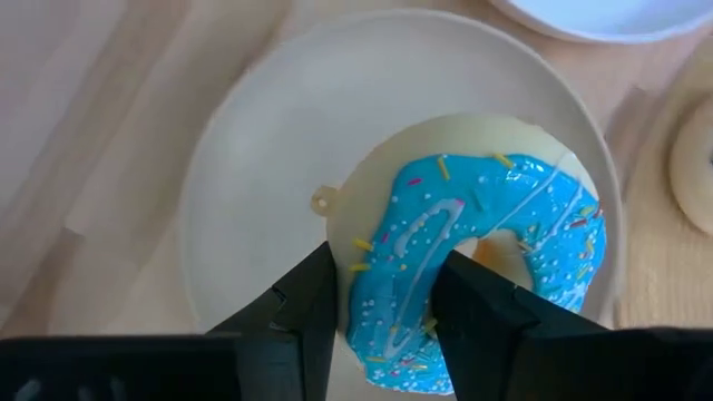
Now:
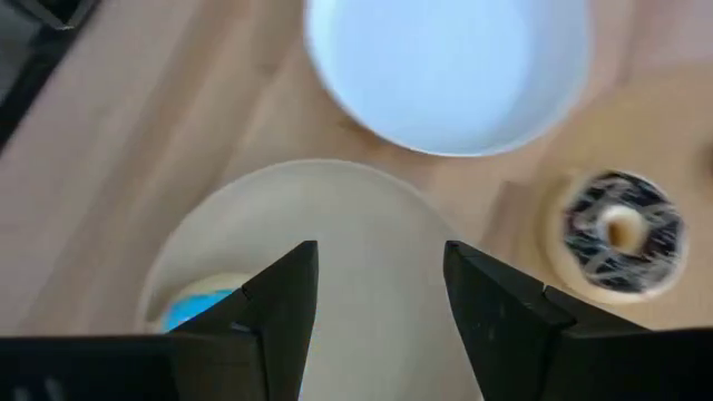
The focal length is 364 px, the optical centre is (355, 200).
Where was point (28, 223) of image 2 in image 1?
[15, 68]
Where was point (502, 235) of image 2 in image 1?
[623, 155]
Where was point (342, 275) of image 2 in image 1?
hidden
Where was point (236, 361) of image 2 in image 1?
on the gripper
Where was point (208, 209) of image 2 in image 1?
[267, 75]
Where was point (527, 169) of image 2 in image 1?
[668, 76]
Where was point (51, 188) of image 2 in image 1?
[46, 24]
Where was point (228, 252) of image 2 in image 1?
[286, 137]
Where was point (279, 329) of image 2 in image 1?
on the gripper
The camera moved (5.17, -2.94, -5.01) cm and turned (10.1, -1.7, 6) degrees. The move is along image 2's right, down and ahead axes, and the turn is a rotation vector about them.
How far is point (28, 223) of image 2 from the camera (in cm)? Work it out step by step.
Same point in image 1: (15, 68)
Lens distortion: small
Without the rotation = (15, 68) rotated by (-10.1, 1.7, -6) degrees = (39, 172)
Disparity in y = 172 - 223 = -51 px
Pixels from centre = 172 - 200 = -28 px
Depth = (focal length · move down - pixels from centre · move ahead) / disparity = (364 · (-2.94) - (-28) · (-5.01)) / (-51) = (-1070.16 - 140.28) / (-51) = -1210.44 / (-51) = 23.7 cm
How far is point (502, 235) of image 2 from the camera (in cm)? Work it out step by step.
Same point in image 1: (623, 155)
Lens distortion: small
Without the rotation = (623, 155) rotated by (-10.1, 1.7, -6) degrees = (633, 190)
Disparity in x = 633 - 502 = 131 px
Pixels from centre = 633 - 355 = 278 px
Depth = (focal length · move right - pixels from centre · move ahead) / disparity = (364 · 5.17 - 278 · (-5.01)) / 131 = (1881.88 - (-1392.78)) / 131 = 3274.66 / 131 = 25.0 cm
